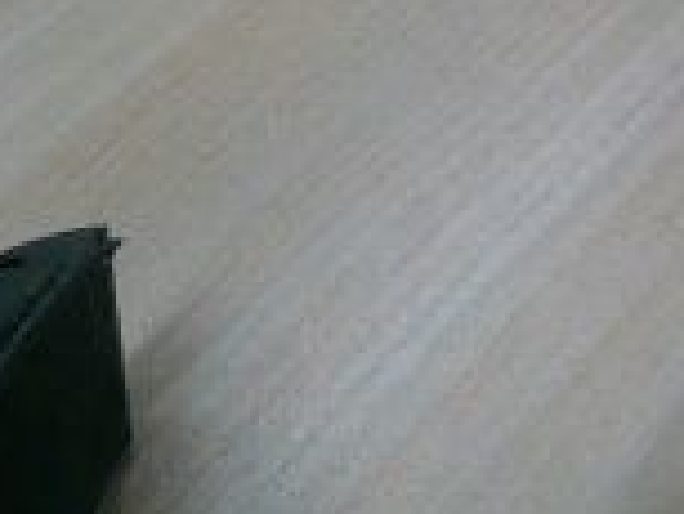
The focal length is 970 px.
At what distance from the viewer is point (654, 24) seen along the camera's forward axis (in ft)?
0.415

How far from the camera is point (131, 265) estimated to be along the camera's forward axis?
4.54 inches

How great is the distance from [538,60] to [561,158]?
0.051 ft

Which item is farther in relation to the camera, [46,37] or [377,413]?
[46,37]

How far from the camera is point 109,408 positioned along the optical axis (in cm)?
9.3

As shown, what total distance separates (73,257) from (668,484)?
0.063 meters

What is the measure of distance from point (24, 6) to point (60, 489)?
7.9 centimetres

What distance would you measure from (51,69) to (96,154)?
1.5 centimetres

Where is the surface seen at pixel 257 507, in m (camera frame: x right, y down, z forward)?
(-0.008, 0.026, 0.102)

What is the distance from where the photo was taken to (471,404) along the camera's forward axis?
0.345ft

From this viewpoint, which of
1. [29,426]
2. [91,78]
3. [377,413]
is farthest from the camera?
[91,78]

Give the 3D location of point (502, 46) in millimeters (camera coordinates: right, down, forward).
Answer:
(22, -28, 127)

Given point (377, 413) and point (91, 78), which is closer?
point (377, 413)

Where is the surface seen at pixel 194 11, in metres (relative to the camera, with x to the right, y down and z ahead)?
(-0.020, -0.033, 0.132)

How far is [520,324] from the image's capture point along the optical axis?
0.109m

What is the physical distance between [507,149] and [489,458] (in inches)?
1.52

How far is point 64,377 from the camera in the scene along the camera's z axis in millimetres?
79

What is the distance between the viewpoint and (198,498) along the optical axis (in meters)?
0.103

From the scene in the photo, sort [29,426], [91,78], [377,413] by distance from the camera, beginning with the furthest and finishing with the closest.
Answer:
[91,78], [377,413], [29,426]

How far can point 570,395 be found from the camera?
0.105 meters

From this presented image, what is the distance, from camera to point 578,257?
0.367 ft

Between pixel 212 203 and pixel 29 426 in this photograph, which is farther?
pixel 212 203
